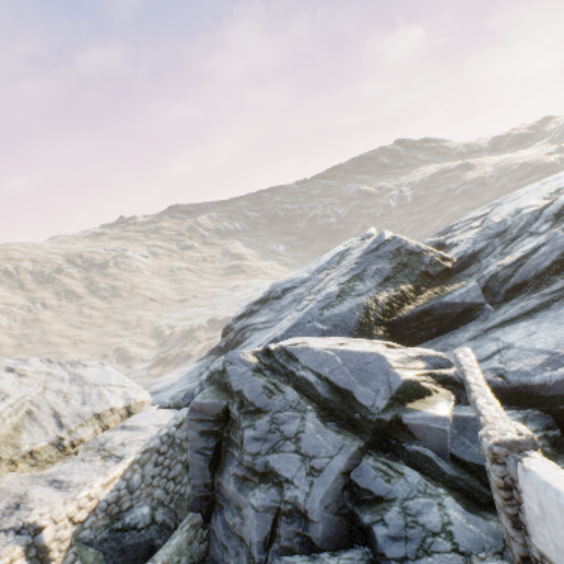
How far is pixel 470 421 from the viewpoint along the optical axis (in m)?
10.5

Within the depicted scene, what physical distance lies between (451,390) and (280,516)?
5046 mm

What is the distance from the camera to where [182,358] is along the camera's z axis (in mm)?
76642

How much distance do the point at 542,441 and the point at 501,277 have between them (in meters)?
7.07

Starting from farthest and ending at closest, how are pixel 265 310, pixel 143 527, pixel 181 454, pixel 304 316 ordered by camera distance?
pixel 265 310, pixel 304 316, pixel 181 454, pixel 143 527

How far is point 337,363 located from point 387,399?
5.03ft

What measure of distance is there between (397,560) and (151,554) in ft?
20.3

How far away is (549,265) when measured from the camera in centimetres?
1510

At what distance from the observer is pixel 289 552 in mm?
9462

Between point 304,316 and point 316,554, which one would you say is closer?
point 316,554

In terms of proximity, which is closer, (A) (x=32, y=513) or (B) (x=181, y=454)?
(A) (x=32, y=513)

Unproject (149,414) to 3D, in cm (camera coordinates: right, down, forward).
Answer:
(-460, 461, 1687)

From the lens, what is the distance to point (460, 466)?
9.86 metres

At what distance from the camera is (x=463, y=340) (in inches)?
586

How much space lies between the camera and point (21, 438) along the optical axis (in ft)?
52.3

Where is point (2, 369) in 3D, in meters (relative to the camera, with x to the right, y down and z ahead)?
(-11.59, 3.63, 20.15)

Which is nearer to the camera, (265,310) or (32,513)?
(32,513)

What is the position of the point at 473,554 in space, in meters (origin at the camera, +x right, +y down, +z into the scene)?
(3.32, 4.73, 8.39)

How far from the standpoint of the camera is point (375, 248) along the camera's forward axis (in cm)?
1790

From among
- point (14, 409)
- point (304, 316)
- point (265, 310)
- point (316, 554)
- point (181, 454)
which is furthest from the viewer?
point (265, 310)

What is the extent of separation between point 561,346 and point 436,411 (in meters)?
3.96

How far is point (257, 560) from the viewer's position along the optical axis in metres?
9.74

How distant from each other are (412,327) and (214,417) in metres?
7.42
